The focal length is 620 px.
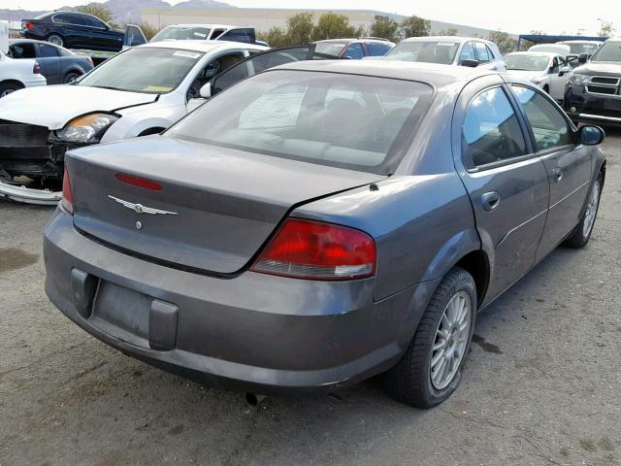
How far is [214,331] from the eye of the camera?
2318mm

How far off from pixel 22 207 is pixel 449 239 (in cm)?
496

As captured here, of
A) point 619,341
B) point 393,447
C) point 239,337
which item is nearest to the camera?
point 239,337

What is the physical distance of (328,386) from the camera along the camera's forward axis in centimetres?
238

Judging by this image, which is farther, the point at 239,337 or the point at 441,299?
the point at 441,299

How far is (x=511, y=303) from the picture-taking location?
14.2 feet

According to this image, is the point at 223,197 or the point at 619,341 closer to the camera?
the point at 223,197

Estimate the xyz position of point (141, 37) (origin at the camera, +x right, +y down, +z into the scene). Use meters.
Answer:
(-5.04, -5.82, 18.55)

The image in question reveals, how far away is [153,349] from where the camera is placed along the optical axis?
2.46m

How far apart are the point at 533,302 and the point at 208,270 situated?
2805 mm

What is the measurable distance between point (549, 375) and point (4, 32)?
486 inches

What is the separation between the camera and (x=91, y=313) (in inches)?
105

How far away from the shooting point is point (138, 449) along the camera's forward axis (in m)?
2.63

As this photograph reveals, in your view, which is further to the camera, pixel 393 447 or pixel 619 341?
pixel 619 341

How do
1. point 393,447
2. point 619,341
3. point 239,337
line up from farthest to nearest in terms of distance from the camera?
point 619,341 → point 393,447 → point 239,337

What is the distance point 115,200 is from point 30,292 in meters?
1.90

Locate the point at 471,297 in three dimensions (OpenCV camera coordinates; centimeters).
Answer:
(81, 32, 312)

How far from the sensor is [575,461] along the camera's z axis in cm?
269

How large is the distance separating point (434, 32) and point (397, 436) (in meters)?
74.4

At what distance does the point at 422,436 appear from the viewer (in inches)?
110

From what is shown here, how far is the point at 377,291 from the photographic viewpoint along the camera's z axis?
2.39 m

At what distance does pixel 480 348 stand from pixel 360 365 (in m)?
1.49

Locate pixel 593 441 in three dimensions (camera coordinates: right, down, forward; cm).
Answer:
(129, 95, 283)
